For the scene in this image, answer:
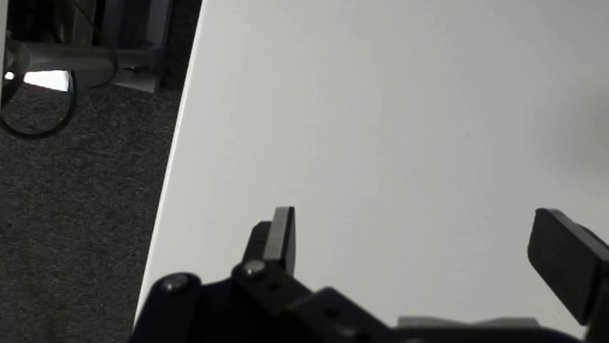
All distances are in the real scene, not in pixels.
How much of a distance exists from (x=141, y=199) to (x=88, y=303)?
1.167 ft

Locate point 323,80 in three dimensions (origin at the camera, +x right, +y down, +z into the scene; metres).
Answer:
(0.014, -0.066, 0.335)

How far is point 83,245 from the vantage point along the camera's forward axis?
4.308 feet

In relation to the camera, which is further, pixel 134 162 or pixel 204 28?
pixel 134 162

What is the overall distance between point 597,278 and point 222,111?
10.33 inches

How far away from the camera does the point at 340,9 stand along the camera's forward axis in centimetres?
32.3

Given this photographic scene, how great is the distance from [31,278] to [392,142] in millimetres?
1323

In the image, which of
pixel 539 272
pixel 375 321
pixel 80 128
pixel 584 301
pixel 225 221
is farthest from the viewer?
pixel 80 128

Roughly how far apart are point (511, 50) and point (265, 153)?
7.85 inches

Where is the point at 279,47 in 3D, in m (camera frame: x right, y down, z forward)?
(-0.017, -0.087, 0.327)

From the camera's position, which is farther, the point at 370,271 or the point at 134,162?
the point at 134,162

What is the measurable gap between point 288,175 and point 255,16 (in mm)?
115

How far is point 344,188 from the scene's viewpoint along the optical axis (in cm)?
35.7

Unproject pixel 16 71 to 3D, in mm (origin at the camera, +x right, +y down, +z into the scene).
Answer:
(-339, -118, 570)

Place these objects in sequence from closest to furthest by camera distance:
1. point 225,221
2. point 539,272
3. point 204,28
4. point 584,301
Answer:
point 584,301 < point 539,272 < point 204,28 < point 225,221

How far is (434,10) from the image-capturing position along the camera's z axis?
32.8 cm

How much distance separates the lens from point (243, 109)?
0.335m

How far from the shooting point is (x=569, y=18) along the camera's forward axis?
0.335m

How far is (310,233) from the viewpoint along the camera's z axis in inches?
14.34

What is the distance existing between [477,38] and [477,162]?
9.5cm

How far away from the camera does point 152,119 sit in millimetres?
1228

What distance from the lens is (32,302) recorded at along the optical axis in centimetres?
135.8
